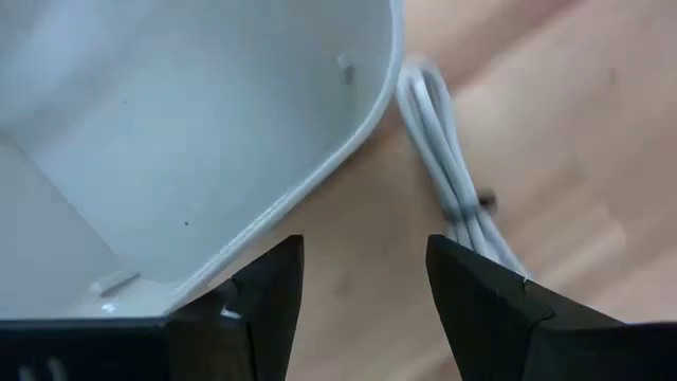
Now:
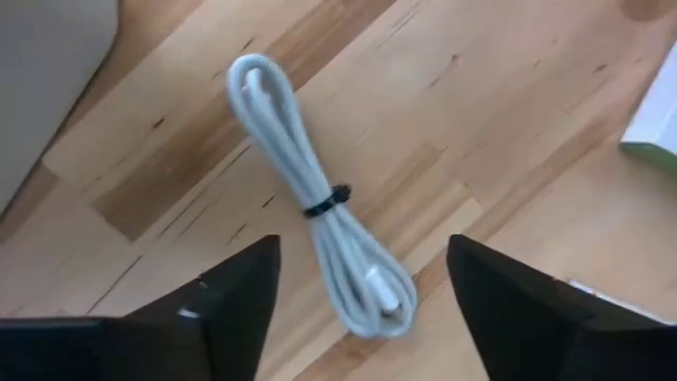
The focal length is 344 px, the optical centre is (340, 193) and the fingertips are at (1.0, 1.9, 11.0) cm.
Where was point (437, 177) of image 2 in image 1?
[579, 195]
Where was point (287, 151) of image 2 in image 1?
[441, 145]
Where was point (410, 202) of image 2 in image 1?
[551, 217]
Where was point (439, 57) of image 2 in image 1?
[595, 71]
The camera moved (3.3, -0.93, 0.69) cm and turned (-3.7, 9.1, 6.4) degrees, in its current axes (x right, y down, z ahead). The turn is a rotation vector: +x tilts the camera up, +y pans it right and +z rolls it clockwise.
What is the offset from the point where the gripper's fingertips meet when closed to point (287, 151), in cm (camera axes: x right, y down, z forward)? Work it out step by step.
In image 1: (441, 145)
Lens distortion: small
Corrected for the turn = (441, 145) rotated by (3.7, -9.1, -6.4) degrees = (378, 116)
Parallax in x = 378 − 287 = 91 px
Pixels from centre = 378 − 340 = 38 px
Depth = (focal length × move right − pixels from centre × move ahead) / parallax = (344 × 3.3 − 38 × 0.69) / 91 = (1135.2 − 26.22) / 91 = 1108.98 / 91 = 12.2 cm
Right of the camera = (x − centre x) × depth / focal length = (287 − 340) × 12.2 / 344 = -1.9 cm
Down from the camera = (y − centre y) × depth / focal length = (151 − 193) × 12.2 / 344 = -1.5 cm
Offset = (right, down, depth) − fingertips = (-1.9, -1.5, 12.2) − (1.0, 1.9, 11.0) = (-2.9, -3.4, 1.2) cm
Between the fingers? no
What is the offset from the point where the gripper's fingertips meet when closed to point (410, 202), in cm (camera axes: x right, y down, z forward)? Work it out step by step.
In image 1: (551, 217)
Lens distortion: small
Corrected for the turn = (551, 217) rotated by (3.7, -9.1, -6.4) degrees = (482, 175)
Parallax in x = 482 − 410 = 72 px
Pixels from centre = 482 − 340 = 142 px
Depth = (focal length × move right − pixels from centre × move ahead) / parallax = (344 × 3.3 − 142 × 0.69) / 72 = (1135.2 − 97.98) / 72 = 1037.22 / 72 = 14.4 cm
Right of the camera = (x − centre x) × depth / focal length = (410 − 340) × 14.4 / 344 = 2.9 cm
Down from the camera = (y − centre y) × depth / focal length = (202 − 193) × 14.4 / 344 = 0.4 cm
Offset = (right, down, depth) − fingertips = (2.9, 0.4, 14.4) − (1.0, 1.9, 11.0) = (1.9, -1.5, 3.4) cm
Between the fingers? no
